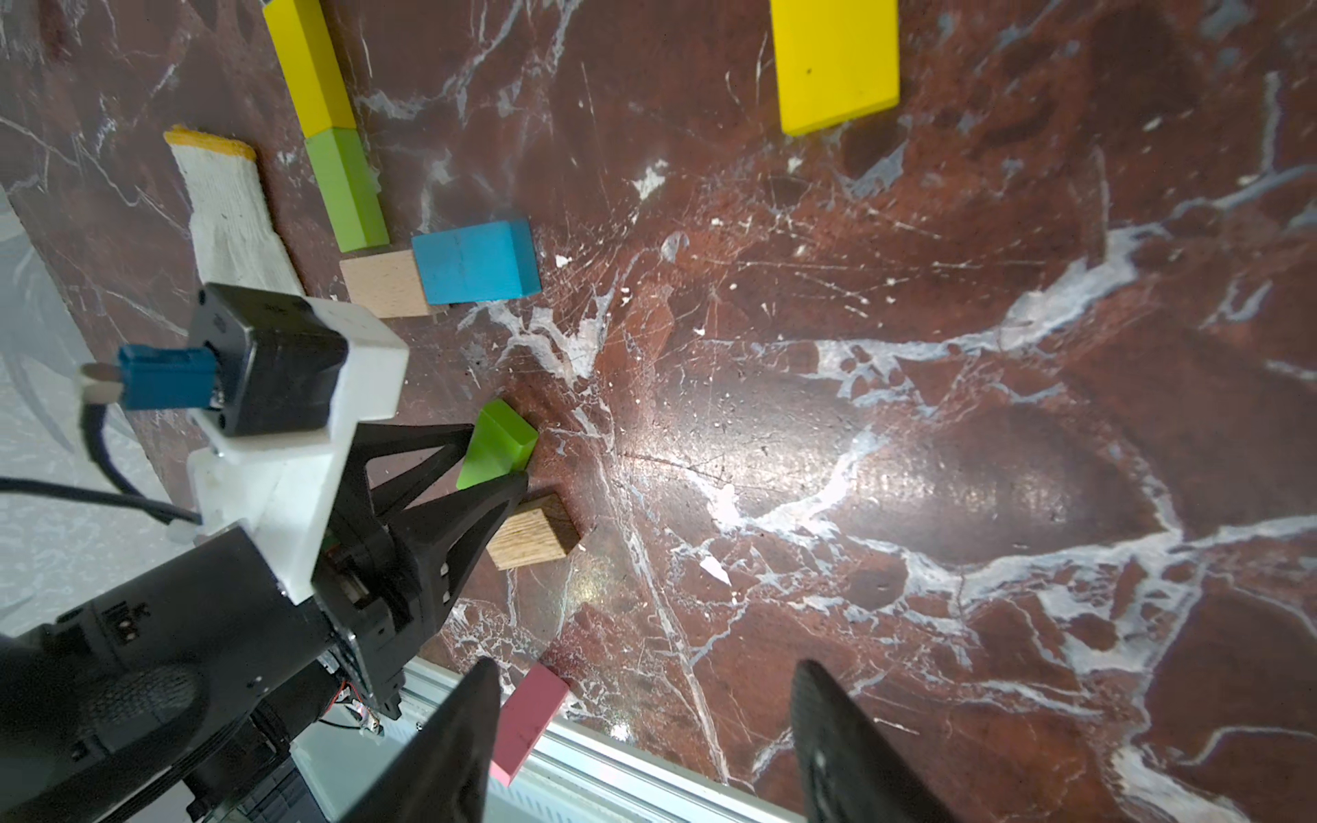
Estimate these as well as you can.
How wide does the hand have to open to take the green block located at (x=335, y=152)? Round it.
3 centimetres
